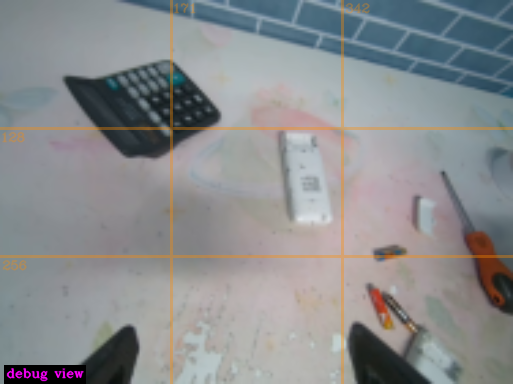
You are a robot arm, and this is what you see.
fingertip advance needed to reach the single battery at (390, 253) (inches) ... 6.4
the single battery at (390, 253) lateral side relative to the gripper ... right
